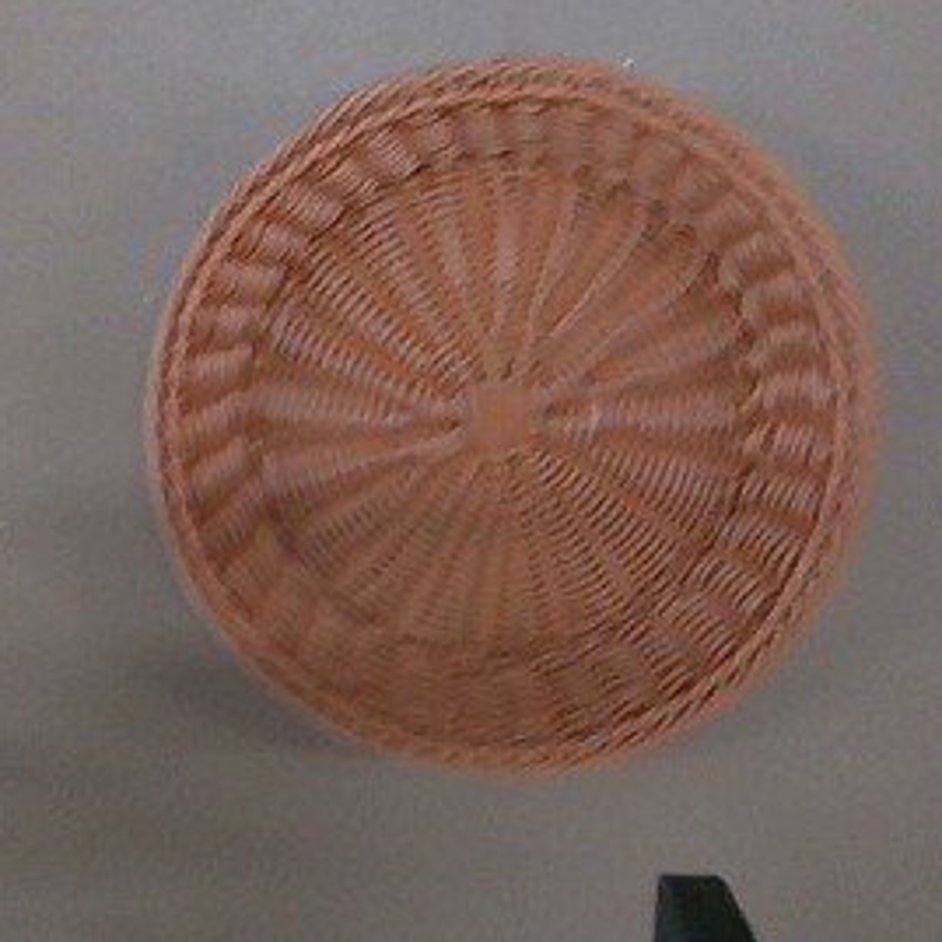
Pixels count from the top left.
Input: Tell me how far into the scene the basket sits, measured from the camera. Give it in metres.
Output: 0.587 metres
Input: how wide the basket is? Give it in metres.
Output: 0.291 metres
